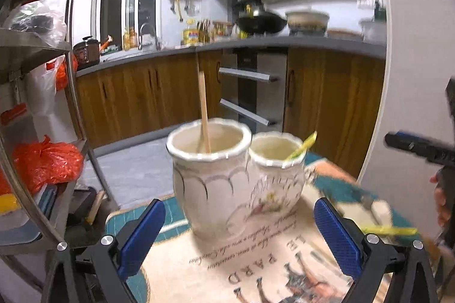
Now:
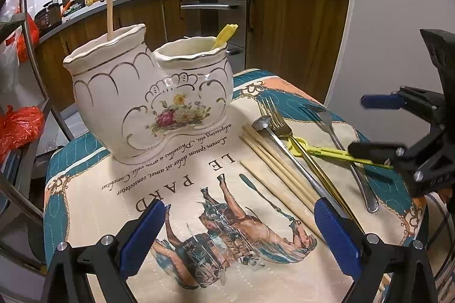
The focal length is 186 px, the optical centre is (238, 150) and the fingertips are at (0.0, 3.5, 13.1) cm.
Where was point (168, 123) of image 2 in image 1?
[256, 213]
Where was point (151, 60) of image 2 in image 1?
[254, 164]
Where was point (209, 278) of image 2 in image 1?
out of view
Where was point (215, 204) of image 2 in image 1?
[296, 275]
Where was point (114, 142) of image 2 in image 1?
[214, 228]
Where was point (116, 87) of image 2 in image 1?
[232, 189]
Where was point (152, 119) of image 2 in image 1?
[249, 212]
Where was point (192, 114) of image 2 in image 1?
[276, 206]
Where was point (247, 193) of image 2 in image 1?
[318, 265]
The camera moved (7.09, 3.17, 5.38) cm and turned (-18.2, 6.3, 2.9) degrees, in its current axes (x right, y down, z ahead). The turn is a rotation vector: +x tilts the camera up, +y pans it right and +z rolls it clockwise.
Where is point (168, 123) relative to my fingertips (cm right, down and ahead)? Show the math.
Match in image 1: (256, 213)
Lens distortion: too large to triangulate
Depth by eye ≈ 17.7 cm
Right of the camera ≈ -7.1 cm
Down from the camera ≈ -2.7 cm
From the fingertips = (right, down, depth) - fingertips = (-7.1, -2.7, 17.7) - (0.0, 3.5, 13.1) = (-7.1, -6.2, 4.6) cm
Would closing now pinch that exact spot? no
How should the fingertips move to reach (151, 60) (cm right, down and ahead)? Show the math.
Match in image 1: (254, 164)
Lens distortion: too large to triangulate
Depth by eye ≈ 13.7 cm
Right of the camera ≈ -7.7 cm
Down from the camera ≈ -7.9 cm
From the fingertips = (right, down, depth) - fingertips = (-7.7, -7.9, 13.7) - (0.0, 3.5, 13.1) = (-7.7, -11.4, 0.6) cm
Would closing now pinch that exact spot? no
